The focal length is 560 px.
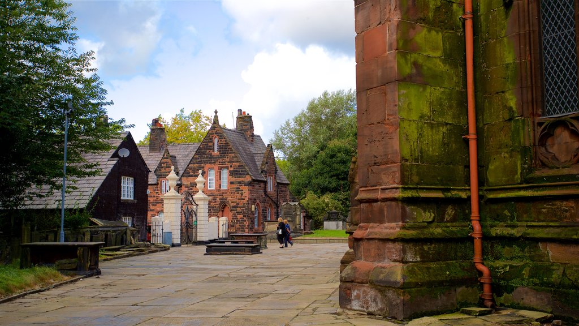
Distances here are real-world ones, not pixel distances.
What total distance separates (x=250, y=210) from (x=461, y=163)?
37508 millimetres

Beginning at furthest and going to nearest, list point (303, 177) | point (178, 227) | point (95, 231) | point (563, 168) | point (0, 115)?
point (303, 177) → point (178, 227) → point (95, 231) → point (0, 115) → point (563, 168)

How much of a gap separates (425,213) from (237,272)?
7945 millimetres

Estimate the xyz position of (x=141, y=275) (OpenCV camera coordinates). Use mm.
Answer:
(-3662, 2794, 13883)

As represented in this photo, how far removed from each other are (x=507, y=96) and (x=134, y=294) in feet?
24.0

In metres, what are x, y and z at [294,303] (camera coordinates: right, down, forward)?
(0.08, 2.10, 8.39)

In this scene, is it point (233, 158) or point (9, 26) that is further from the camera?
point (233, 158)

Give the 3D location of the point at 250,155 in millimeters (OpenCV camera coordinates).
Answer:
(-3345, -610, 48406)

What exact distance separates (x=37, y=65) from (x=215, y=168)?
92.4 feet

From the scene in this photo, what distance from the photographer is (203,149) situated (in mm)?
46906

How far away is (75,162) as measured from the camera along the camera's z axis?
19.5m

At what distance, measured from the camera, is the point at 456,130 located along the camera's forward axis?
7730mm

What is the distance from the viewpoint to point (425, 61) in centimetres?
754

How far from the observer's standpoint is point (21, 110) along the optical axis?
1544 centimetres

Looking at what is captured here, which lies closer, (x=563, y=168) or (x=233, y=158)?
(x=563, y=168)

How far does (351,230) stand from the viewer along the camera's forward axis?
10.1 meters

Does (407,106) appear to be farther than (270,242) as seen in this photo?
No

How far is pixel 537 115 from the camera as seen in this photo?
285 inches

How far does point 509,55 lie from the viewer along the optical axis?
757 cm

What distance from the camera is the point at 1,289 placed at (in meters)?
10.1

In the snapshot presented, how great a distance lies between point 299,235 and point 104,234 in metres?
17.4

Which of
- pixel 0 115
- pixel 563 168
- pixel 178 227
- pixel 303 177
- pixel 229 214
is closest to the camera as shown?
pixel 563 168

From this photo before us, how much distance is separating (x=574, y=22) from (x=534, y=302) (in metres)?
3.56
